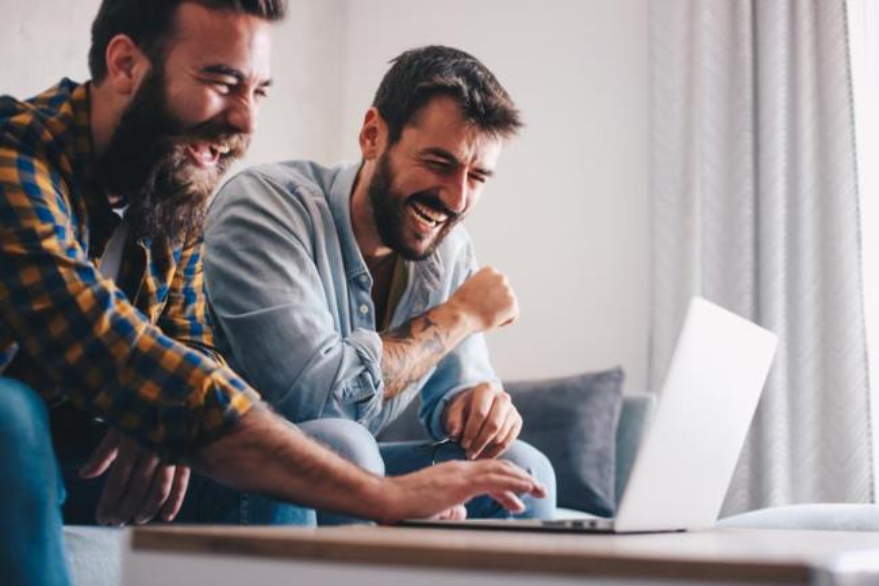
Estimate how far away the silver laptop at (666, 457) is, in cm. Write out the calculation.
Edges: (418, 525), (701, 297)
Real size ≈ 34.7 cm
Size in pixels = √((701 − 418)² + (525 − 297)²) = 363 px
Focal length ≈ 1090 px
Depth = focal length × real size ÷ size in pixels = 1090 × 34.7 ÷ 363 = 104.2 cm
